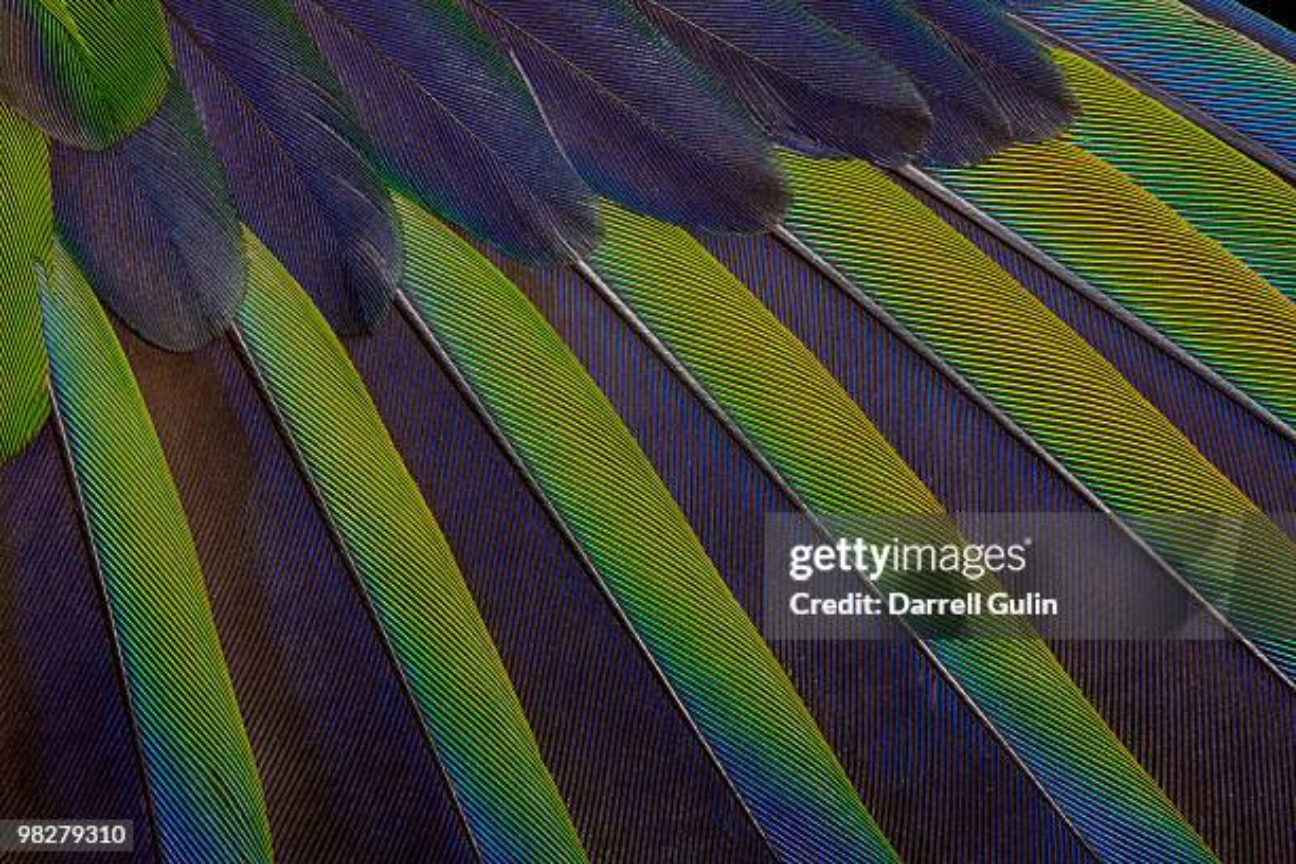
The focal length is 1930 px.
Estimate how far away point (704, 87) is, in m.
0.147
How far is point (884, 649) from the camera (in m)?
0.148
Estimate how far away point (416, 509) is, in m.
0.148
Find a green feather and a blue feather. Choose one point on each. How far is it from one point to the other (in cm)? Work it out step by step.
Green feather: pixel (1186, 170), depth ≈ 15.3 cm
Blue feather: pixel (155, 227), depth ≈ 14.3 cm
Difference in the image plane ≈ 7.9 cm
Depth difference = 15.3 - 14.3 = 1.0 cm
Total distance = √(difference in the image plane² + depth difference²) = √(7.9² + 1.0²) = 8.0 cm
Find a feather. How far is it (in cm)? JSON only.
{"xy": [877, 494], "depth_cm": 14.9}
